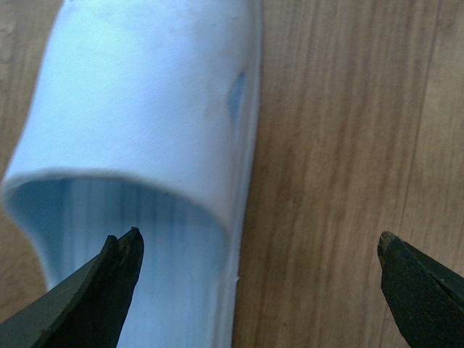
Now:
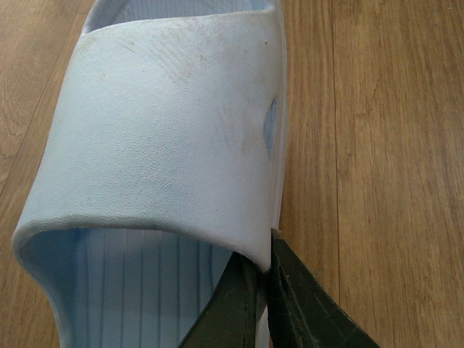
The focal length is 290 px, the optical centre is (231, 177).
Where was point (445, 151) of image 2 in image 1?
out of view
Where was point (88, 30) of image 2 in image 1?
moved
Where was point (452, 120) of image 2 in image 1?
out of view
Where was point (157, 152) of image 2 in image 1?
moved
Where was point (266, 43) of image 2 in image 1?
moved
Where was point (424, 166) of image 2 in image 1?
out of view
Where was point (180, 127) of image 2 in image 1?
moved
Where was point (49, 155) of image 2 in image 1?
moved
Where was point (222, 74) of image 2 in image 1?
moved
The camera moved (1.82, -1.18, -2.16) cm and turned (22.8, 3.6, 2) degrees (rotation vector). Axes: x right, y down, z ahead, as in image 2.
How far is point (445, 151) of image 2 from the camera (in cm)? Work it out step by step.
Match in image 1: out of view, so can't triangulate
Depth by eye: about 17.0 cm
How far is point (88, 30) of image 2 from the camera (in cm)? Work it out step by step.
Match in image 1: it moved, so can't triangulate
Depth by eye: about 10.9 cm
